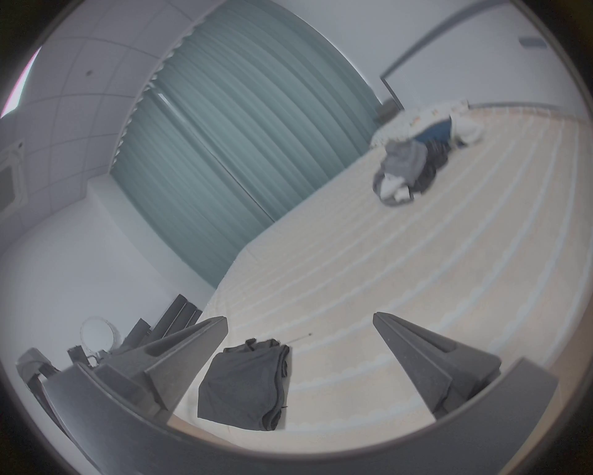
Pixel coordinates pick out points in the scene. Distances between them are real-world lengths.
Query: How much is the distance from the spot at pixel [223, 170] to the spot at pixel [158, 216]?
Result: 1.35 metres
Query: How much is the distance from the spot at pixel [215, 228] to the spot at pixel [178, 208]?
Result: 0.60 metres
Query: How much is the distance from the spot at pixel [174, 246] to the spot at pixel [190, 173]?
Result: 1.24 metres
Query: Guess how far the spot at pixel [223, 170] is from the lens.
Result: 1.61 metres
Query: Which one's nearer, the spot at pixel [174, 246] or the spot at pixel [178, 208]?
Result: The spot at pixel [178, 208]
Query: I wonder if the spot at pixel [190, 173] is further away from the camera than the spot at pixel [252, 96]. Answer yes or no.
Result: Yes
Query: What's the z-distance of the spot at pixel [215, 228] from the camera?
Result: 1.96 metres
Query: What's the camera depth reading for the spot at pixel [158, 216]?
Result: 1.92 metres
